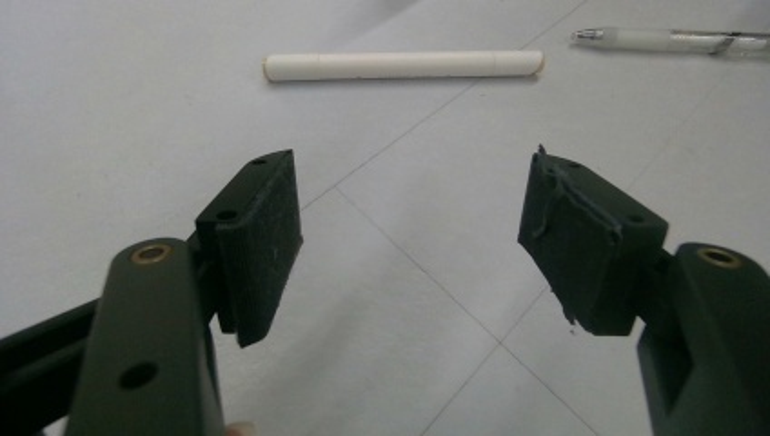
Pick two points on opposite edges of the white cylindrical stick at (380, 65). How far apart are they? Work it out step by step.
Actual span ≈ 14.3 cm
Endpoints: (264, 68), (543, 61)
Span in the image = sqrt((543 - 264)^2 + (68 - 61)^2) = 279 px
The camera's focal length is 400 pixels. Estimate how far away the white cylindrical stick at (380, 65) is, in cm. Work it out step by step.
Distance = focal length * actual span / span in the image = 400 * 14.3 / 279 = 20.5 cm
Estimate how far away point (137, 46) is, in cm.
21.0
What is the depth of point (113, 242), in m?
0.154
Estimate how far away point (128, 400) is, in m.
0.050
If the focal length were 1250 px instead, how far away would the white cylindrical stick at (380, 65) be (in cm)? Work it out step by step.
Distance = focal length * actual span / span in the image = 1250 * 14.3 / 279 = 64.1 cm
